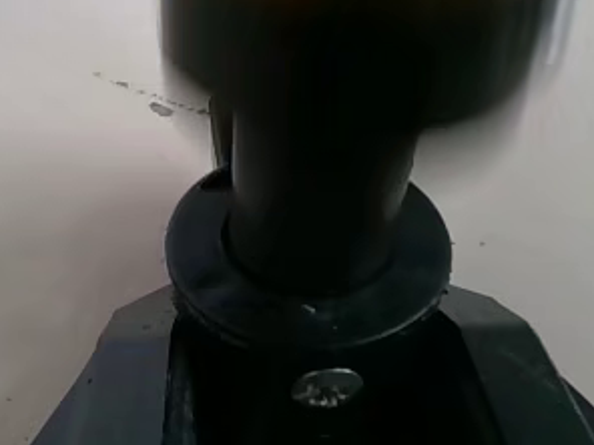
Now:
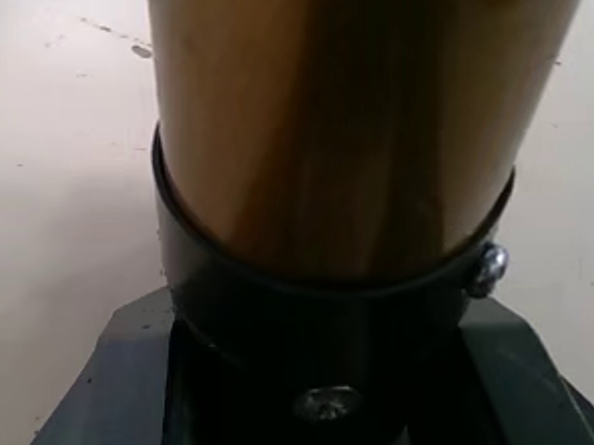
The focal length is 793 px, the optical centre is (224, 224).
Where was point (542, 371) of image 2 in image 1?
on the gripper
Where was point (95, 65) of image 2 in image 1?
[113, 132]
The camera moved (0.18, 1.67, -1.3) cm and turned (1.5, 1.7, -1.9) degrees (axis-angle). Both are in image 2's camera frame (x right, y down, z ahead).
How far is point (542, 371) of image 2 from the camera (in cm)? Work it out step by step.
Same point in image 1: it moves with the camera, so can't triangulate
Depth ≈ 7.0 cm
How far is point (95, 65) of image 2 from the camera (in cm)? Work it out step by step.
Same point in image 1: (113, 132)
Lens distortion: small
Corrected for the turn = (113, 132) rotated by (-1.5, -1.7, 1.9) degrees = (92, 149)
Disparity in y = 149 - 65 = 84 px
Pixels from centre = 149 - 224 = -75 px
Depth = (focal length * move down - pixels from centre * move ahead) / disparity = (793 * 1.67 - (-75) * (-1.3)) / 84 = (1324.31 - 97.5) / 84 = 1226.81 / 84 = 14.6 cm
